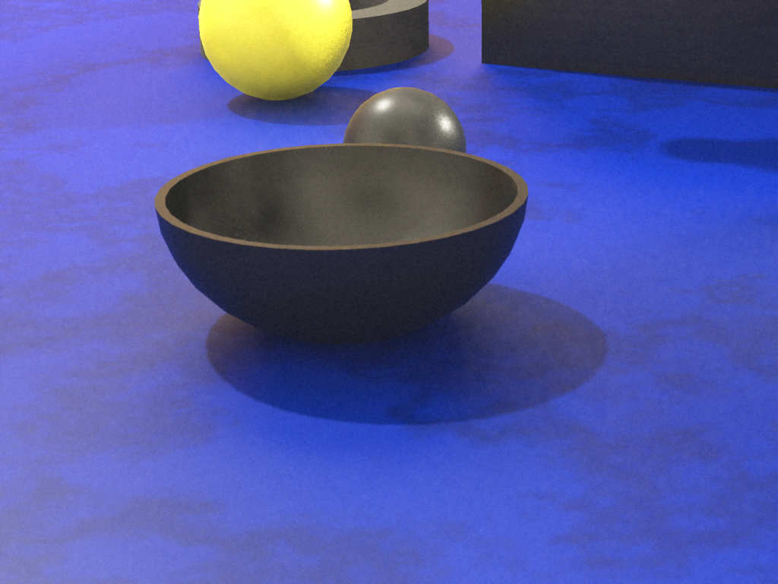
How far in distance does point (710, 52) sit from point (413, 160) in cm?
27.9

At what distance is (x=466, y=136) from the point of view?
2.320ft

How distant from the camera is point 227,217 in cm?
53.6

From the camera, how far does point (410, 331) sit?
49.0cm

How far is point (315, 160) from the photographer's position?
0.550 metres

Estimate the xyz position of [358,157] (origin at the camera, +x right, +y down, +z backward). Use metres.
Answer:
(-0.010, -0.042, -0.551)

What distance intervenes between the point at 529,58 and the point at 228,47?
0.156 meters

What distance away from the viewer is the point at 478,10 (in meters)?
0.962

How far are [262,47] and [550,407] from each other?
0.330m

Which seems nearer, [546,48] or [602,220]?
[602,220]

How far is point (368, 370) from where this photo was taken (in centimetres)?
47.5

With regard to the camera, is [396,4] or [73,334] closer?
[73,334]

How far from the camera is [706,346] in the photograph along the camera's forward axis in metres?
0.486

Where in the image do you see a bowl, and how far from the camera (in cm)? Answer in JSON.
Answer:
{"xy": [343, 214], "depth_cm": 55.0}

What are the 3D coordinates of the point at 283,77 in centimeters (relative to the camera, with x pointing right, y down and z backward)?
(-4.5, -9.1, -74.6)

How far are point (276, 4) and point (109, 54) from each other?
0.169 m

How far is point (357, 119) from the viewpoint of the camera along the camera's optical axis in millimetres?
597
